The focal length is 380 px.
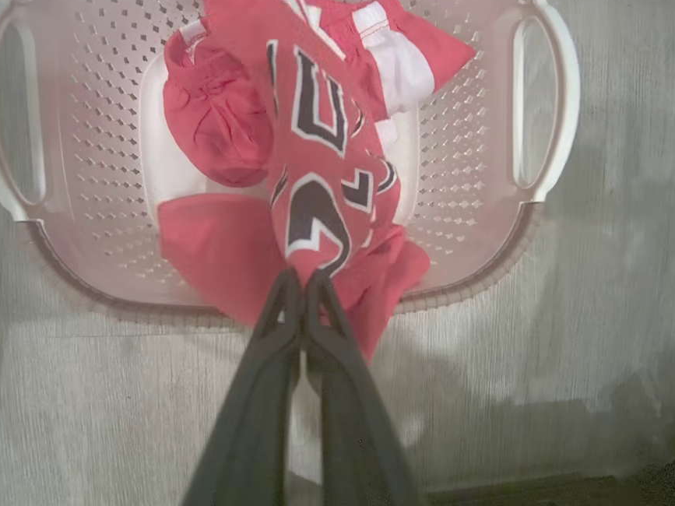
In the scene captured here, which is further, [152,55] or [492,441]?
[492,441]

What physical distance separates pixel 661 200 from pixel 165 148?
1.769 ft

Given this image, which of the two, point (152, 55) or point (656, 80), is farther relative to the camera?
point (656, 80)

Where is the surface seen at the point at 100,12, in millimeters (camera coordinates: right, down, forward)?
(-164, -167, 252)

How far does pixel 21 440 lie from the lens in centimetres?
33.8

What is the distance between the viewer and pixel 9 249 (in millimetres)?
324

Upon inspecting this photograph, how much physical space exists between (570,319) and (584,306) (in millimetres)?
23

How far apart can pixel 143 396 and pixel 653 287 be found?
1.920 feet

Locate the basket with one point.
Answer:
[75,121]

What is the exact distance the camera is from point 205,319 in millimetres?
213

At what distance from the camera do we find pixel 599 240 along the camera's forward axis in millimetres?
441

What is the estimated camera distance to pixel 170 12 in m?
0.263

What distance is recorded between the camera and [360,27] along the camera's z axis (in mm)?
264

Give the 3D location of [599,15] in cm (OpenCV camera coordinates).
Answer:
(28.3, -25.7, 41.6)

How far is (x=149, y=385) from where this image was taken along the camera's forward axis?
357 millimetres

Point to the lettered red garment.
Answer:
(316, 167)

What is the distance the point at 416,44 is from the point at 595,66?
28.3 centimetres

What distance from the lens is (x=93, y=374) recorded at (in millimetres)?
347

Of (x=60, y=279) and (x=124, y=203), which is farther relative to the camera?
(x=124, y=203)
